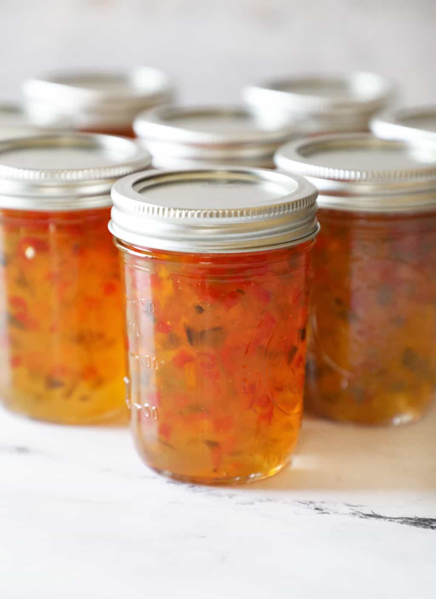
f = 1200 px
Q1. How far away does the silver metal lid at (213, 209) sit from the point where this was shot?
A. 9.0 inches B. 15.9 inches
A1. B. 15.9 inches

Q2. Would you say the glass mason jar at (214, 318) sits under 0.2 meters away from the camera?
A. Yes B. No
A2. B. No

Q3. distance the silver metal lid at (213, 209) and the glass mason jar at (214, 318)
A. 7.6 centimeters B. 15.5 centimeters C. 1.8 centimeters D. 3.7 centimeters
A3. D. 3.7 centimeters

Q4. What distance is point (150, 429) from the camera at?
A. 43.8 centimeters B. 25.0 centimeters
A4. A. 43.8 centimeters

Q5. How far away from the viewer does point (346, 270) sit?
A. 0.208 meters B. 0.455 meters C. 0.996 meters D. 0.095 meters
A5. B. 0.455 meters

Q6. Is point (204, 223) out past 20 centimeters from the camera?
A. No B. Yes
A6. B. Yes

